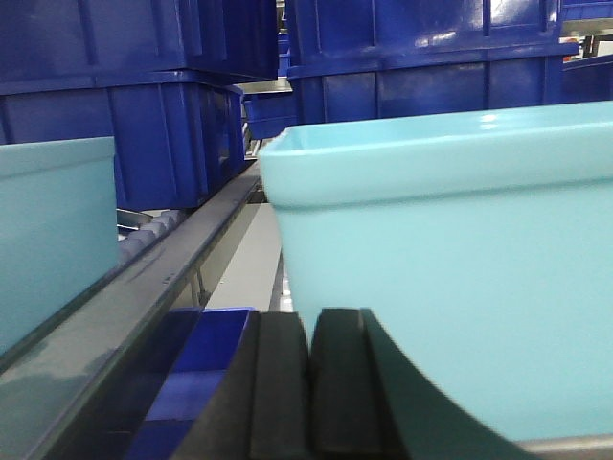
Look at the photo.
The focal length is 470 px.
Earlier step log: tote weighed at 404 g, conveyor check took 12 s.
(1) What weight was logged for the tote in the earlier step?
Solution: 404 g
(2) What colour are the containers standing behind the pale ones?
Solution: Dark blue.
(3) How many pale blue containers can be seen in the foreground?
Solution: There are two pale blue containers.
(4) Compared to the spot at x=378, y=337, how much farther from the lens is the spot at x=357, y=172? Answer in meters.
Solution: 0.058
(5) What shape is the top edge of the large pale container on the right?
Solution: It is a long, mostly straight band that sticks out like a rim.
